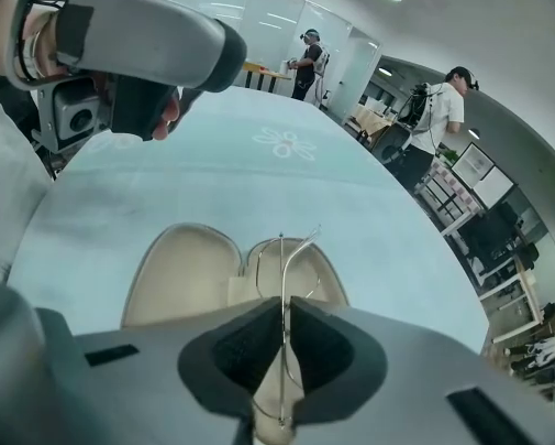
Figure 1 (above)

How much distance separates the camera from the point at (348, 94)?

The photo places the point at (348, 94) at a depth of 3430 mm.

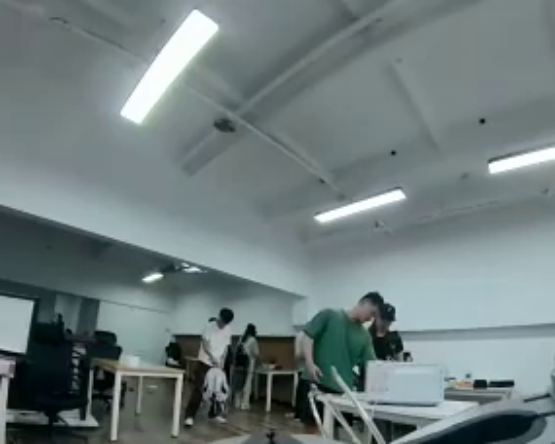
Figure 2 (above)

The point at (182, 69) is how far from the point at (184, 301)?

The segment joining the point at (184, 301) and the point at (182, 69) has a length of 4694 mm.

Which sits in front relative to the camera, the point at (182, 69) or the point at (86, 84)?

Looking at the point at (182, 69) and the point at (86, 84), the camera sits closer to the point at (182, 69).

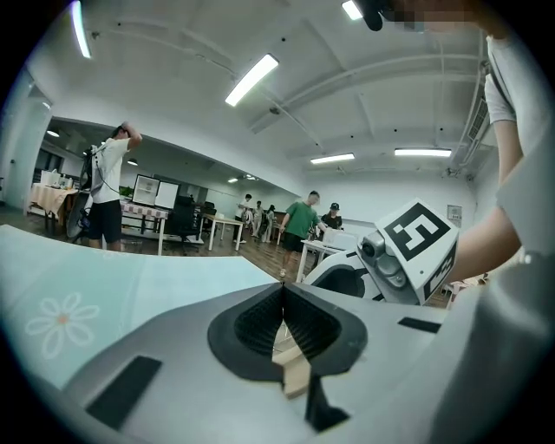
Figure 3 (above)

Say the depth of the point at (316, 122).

The point at (316, 122) has a depth from the camera of 2680 mm.

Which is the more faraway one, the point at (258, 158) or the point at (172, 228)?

Of the two, the point at (258, 158) and the point at (172, 228), the farther is the point at (258, 158).

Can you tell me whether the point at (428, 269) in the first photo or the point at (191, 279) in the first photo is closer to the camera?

Of the point at (191, 279) in the first photo and the point at (428, 269) in the first photo, the one nearer the lens is the point at (191, 279) in the first photo.

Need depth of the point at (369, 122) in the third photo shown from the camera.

The point at (369, 122) in the third photo shown sits 2054 mm from the camera.

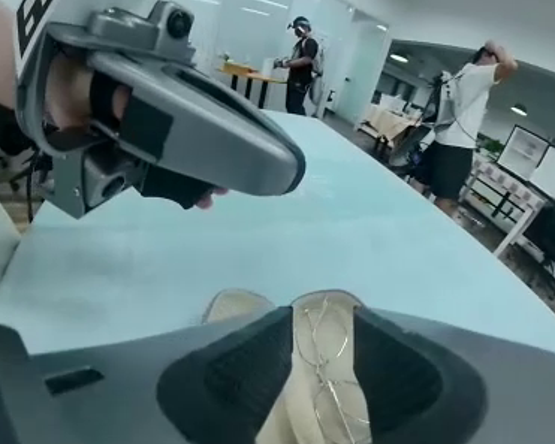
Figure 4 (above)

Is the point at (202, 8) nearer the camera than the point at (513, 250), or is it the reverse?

Checking the point at (202, 8) against the point at (513, 250), the one with less depth is the point at (513, 250).

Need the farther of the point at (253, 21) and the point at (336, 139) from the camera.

As for the point at (253, 21) and the point at (336, 139), the farther away is the point at (253, 21).

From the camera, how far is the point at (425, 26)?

The camera sees the point at (425, 26) at a depth of 2480 mm.

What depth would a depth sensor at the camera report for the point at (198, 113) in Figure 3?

The point at (198, 113) in Figure 3 lies at roughly 2307 mm from the camera.

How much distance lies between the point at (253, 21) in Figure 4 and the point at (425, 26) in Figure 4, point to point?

Going straight from the point at (253, 21) in Figure 4 to the point at (425, 26) in Figure 4 covers 2929 mm.

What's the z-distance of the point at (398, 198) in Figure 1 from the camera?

The distance from the camera to the point at (398, 198) in Figure 1 is 357 mm.

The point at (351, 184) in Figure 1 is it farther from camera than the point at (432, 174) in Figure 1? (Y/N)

N

